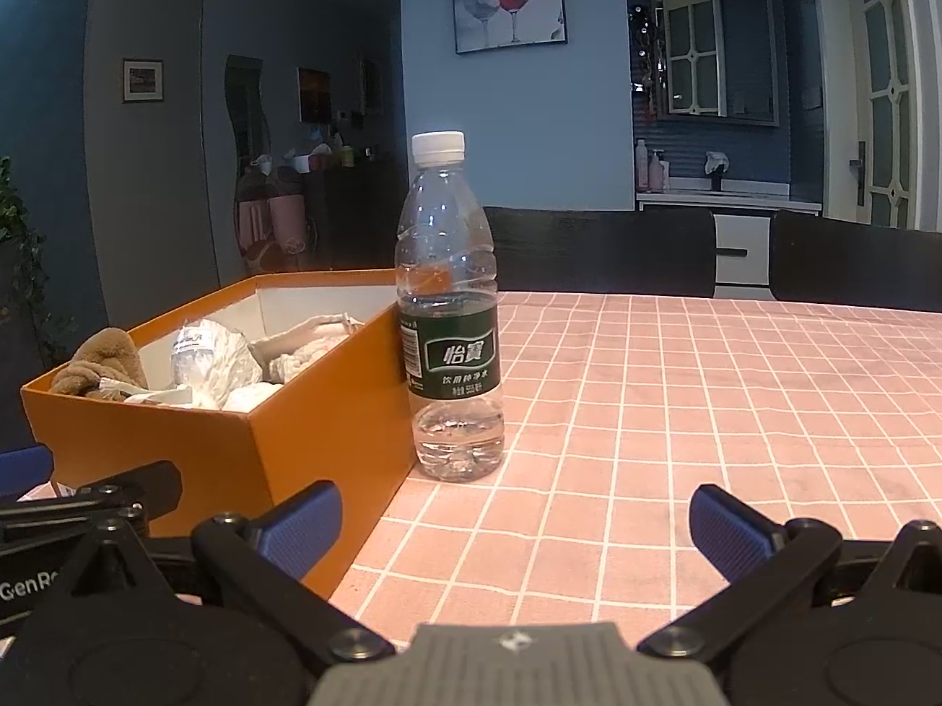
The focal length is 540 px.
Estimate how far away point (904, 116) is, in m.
1.288
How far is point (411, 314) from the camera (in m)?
0.323
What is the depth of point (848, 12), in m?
1.507
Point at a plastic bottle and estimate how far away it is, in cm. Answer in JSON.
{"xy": [444, 257], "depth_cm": 31.1}
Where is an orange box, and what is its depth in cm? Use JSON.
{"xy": [339, 420], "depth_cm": 27.1}
